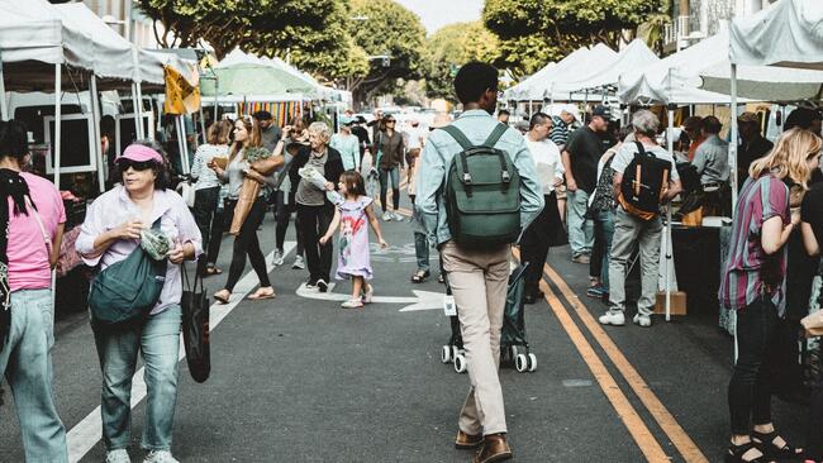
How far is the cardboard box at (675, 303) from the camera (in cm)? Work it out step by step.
Endpoints: (655, 303), (686, 303)
Real size: about 28.0 cm
Size in pixels = 686 - 655 = 31 px
Focal length: about 1140 px
Distance = focal length * real size / size in pixels = 1140 * 28.0 / 31 = 1029.7 cm
